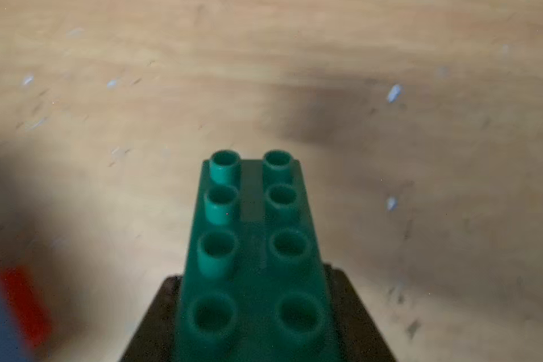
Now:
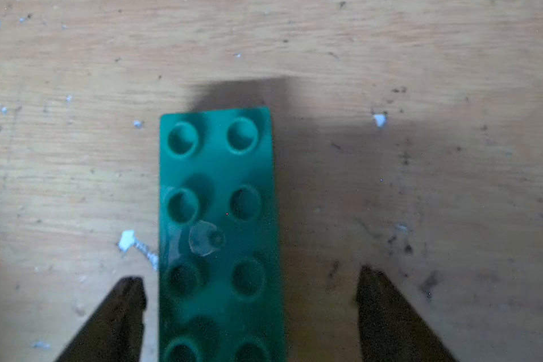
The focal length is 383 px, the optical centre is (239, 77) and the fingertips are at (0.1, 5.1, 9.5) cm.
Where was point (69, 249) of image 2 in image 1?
[158, 261]
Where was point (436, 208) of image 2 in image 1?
[424, 274]
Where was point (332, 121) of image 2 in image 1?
[356, 198]
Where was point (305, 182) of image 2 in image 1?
[331, 240]
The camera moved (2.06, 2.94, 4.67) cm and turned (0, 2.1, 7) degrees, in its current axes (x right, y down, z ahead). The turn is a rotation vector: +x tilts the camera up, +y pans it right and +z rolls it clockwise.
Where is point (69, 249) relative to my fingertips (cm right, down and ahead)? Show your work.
In image 1: (158, 261)
Lens distortion: small
Without the rotation = (158, 261) rotated by (0, -2.1, -7) degrees = (167, 272)
Parallax in x = 167 - 69 = 98 px
Pixels from centre = 167 - 239 = -72 px
Depth = (focal length * move right - pixels from centre * move ahead) / parallax = (383 * 2.06 - (-72) * 4.67) / 98 = (788.98 - (-336.24)) / 98 = 1125.22 / 98 = 11.5 cm
Right of the camera ~ -5.1 cm
Down from the camera ~ 4.8 cm
Offset = (right, down, depth) - fingertips = (-5.1, 4.8, 11.5) - (0.1, 5.1, 9.5) = (-5.2, -0.3, 2.0) cm
If I closed now, would that point be between the fingertips? no
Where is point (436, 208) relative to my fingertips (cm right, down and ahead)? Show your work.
In image 1: (424, 274)
Lens distortion: small, but non-square pixels can throw off triangulation
Estimated depth ~ 10.8 cm
Right of the camera ~ 5.5 cm
Down from the camera ~ 3.4 cm
Offset = (right, down, depth) - fingertips = (5.5, 3.4, 10.8) - (0.1, 5.1, 9.5) = (5.4, -1.7, 1.3) cm
If I closed now, would that point be between the fingertips? no
